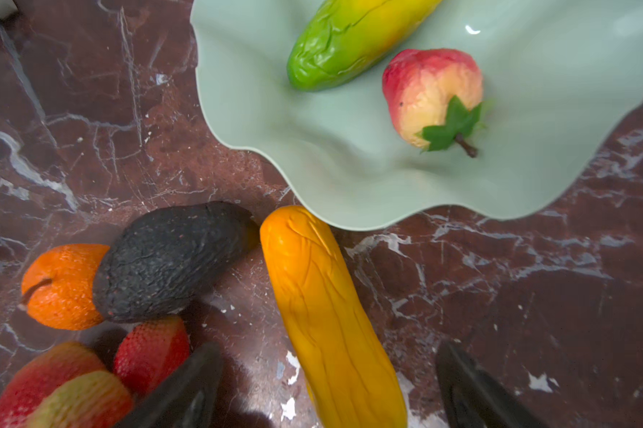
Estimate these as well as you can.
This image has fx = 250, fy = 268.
Input: If I pad the canvas so the dark avocado ends up centred, which side needs the extra padding, right or left?
Output: left
Input: Suppose the orange fruit @ 58,279 and the dark avocado swapped spots. In the image, which side of the dark avocado would the orange fruit @ 58,279 then be on: right or left?
Output: right
Input: If the red strawberry @ 154,348 were pushed sideways toward the image's nearest edge, would it go right or left?
Output: left
Input: Which way should a virtual pan shift the view, right or left, so that the red strawberry @ 154,348 drifts toward the edge?
Output: right
Input: In which direction, right or left, would the orange fruit @ 58,279 travel across the frame if it were taken away from the middle?
Output: left
